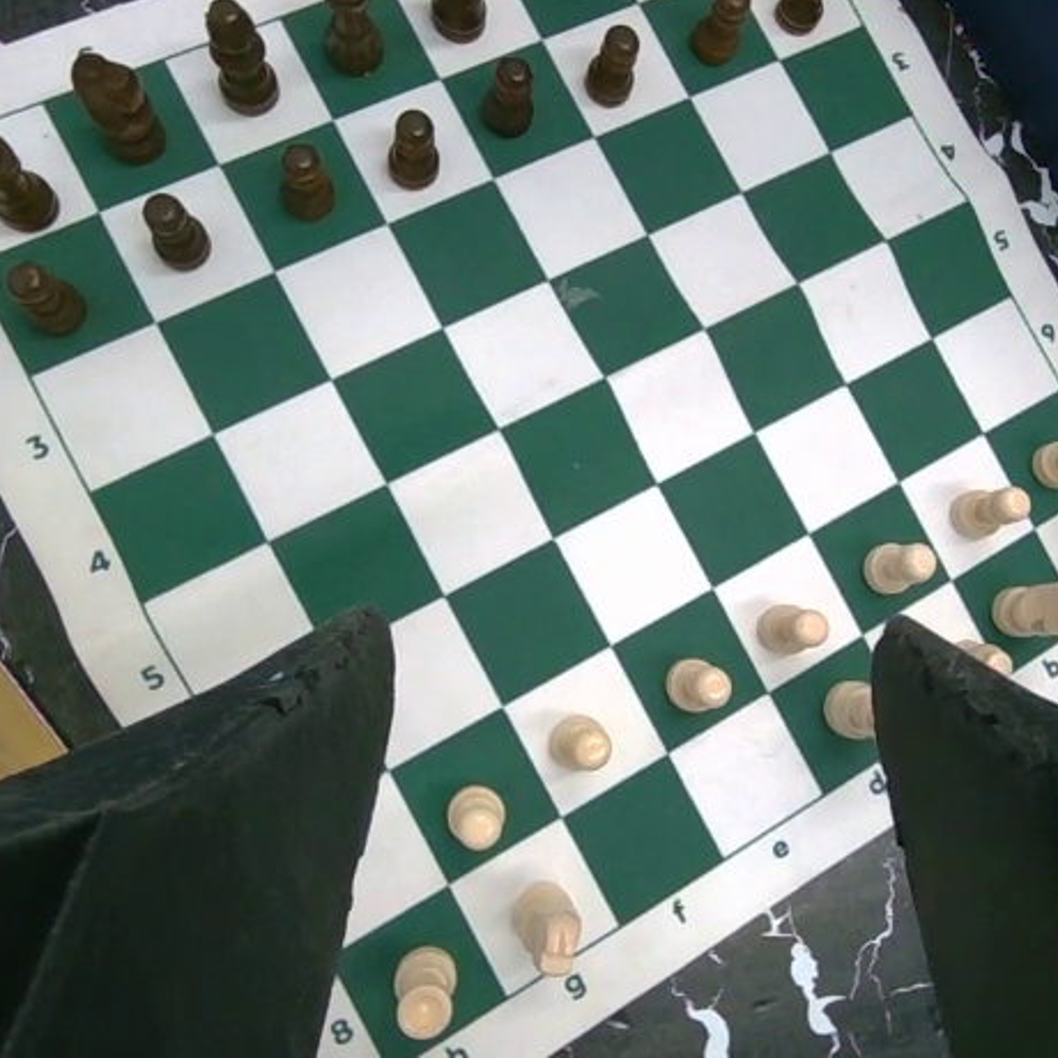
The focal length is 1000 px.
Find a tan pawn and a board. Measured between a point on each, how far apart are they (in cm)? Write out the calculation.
Tan pawn: at (428, 976), depth ≈ 27.1 cm
Board: at (550, 403), depth ≈ 30.9 cm
Gap in the image plane ≈ 16.4 cm
Depth gap = 30.9 - 27.1 = 3.8 cm
Straight-line distance = √(gap in the image plane² + depth gap²) = √(16.4² + 3.8²) = 16.8 cm
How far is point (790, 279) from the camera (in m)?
0.331
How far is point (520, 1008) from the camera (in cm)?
28.4
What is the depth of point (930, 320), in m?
0.341
